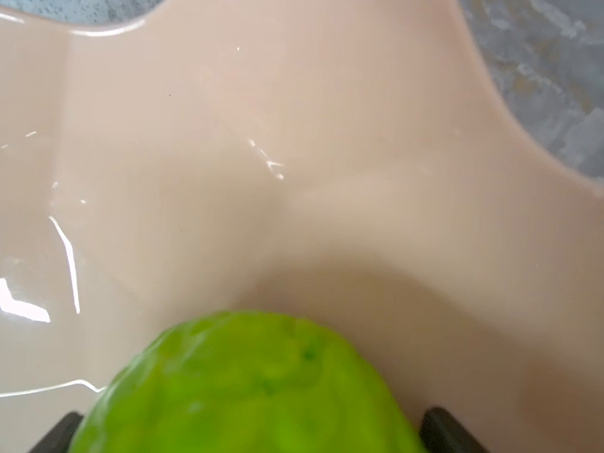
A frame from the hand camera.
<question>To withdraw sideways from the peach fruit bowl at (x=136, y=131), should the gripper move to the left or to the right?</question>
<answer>right</answer>
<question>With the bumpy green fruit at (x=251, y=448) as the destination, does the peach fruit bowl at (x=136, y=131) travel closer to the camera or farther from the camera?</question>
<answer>closer</answer>
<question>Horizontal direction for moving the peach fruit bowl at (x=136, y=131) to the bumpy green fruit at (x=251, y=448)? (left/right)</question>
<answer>right</answer>
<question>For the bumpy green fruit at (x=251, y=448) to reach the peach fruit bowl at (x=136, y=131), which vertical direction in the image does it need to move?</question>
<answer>up</answer>
